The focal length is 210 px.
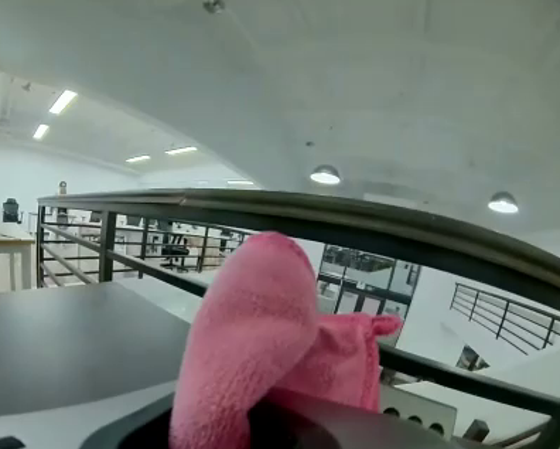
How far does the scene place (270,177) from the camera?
204.33 inches

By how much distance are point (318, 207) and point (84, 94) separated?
8.897 ft

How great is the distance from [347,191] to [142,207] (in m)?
6.510

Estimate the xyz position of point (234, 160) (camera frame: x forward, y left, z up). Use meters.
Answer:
(3.868, 0.787, 1.174)

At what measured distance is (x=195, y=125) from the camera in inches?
113.97

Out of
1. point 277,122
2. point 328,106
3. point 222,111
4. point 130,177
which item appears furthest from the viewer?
point 130,177

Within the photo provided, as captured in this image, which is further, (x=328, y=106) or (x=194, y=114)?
(x=328, y=106)

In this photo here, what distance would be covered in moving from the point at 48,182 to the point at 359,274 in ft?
34.778

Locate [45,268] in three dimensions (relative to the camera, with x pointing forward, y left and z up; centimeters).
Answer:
(105.5, 188.8, -25.7)

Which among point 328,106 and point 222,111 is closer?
point 222,111

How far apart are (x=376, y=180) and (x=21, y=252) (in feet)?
22.576

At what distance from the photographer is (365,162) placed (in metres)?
5.325

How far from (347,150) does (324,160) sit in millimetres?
725

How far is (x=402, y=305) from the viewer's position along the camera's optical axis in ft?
22.835

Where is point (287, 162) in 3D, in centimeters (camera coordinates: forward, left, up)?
(562.1, -22.5, 157.3)

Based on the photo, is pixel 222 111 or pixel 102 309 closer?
pixel 102 309

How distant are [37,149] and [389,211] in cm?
825.5

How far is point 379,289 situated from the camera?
7135 millimetres

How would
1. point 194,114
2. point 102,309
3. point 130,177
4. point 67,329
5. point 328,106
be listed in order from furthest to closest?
point 130,177
point 328,106
point 194,114
point 102,309
point 67,329

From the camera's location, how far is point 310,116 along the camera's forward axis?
419.5 centimetres

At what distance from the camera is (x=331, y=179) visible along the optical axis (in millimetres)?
3890

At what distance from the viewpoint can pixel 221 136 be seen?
3405mm

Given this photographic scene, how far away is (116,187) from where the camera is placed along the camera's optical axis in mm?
6191
